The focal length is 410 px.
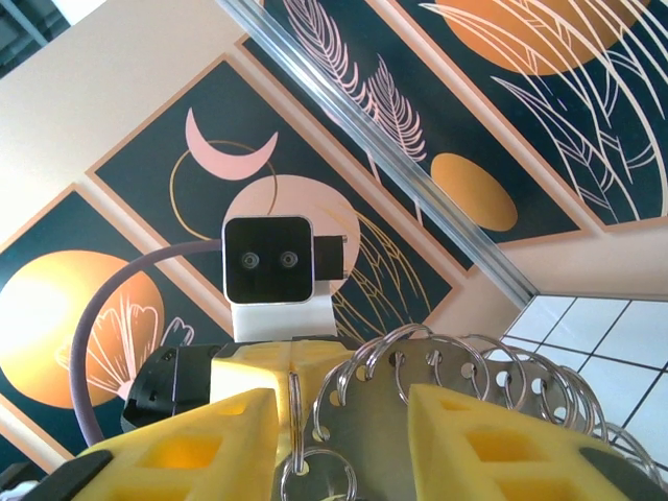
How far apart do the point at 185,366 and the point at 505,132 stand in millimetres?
506

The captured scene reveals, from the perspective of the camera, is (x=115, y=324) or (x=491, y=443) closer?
(x=491, y=443)

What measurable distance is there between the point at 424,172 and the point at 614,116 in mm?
380

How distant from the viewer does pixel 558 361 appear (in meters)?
0.583

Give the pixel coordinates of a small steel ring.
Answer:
(318, 479)

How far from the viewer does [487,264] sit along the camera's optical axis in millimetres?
799

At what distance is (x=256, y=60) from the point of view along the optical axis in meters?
0.762

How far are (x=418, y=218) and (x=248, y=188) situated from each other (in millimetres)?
325

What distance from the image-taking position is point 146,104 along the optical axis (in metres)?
0.722

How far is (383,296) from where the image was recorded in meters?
0.779

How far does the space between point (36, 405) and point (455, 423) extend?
0.803 m

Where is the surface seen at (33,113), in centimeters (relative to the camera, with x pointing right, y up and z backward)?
(-50.3, 23.8, -68.5)

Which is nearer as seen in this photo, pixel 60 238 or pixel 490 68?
pixel 490 68

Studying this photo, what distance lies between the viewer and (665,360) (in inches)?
17.90

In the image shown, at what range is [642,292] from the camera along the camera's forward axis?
0.572 metres

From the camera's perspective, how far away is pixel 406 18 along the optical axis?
1.675ft

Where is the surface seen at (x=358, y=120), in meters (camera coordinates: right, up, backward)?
(0.046, 0.250, -0.767)
